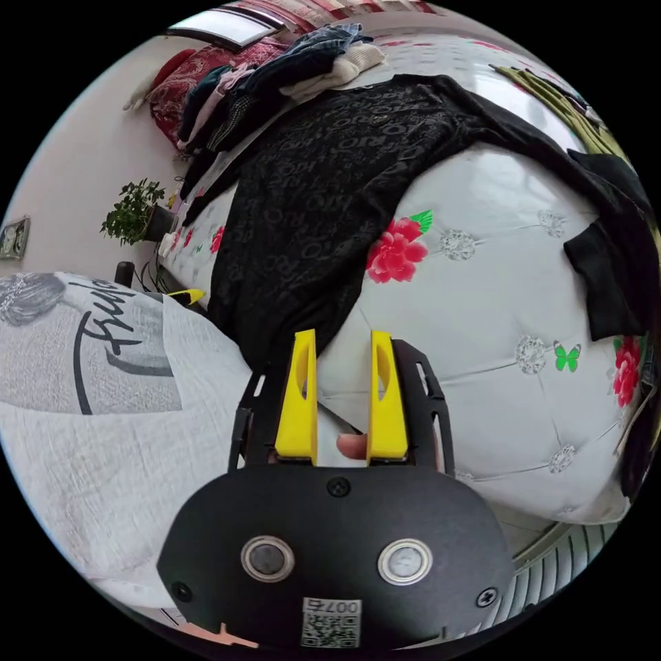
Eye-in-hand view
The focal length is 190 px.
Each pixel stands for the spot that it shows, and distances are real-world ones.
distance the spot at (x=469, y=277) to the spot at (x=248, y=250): 30.7 centimeters
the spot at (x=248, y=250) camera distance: 28.4 centimeters
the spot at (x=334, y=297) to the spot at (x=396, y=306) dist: 6.5 centimeters
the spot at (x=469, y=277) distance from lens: 13.4 centimeters
